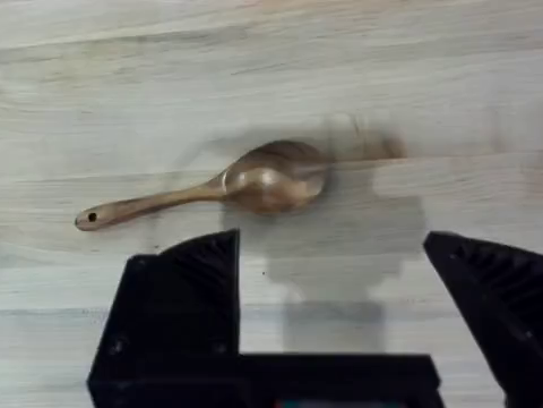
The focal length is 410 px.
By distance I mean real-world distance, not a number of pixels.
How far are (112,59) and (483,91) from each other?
0.36 meters

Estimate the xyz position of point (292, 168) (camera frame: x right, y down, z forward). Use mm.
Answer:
(19, -33, 381)

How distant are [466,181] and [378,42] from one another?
0.16 meters

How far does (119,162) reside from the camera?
41.8 cm

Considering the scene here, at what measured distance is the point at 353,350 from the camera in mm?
422

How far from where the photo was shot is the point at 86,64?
413 mm

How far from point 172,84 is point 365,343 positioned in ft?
1.07

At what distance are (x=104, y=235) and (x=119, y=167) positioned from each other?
0.241 ft

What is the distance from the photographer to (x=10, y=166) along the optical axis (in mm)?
422

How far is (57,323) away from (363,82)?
0.41 metres

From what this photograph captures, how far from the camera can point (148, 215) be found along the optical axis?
41.9cm

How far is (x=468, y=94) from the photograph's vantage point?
401 mm

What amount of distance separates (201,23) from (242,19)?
4.1 centimetres

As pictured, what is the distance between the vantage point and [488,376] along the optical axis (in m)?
0.42

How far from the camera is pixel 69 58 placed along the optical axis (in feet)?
1.35

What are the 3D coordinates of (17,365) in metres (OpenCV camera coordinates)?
(-0.282, 0.179, 0.436)

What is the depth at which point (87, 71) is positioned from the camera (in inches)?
16.26

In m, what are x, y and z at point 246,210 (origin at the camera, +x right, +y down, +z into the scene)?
(-0.026, 0.006, 0.415)
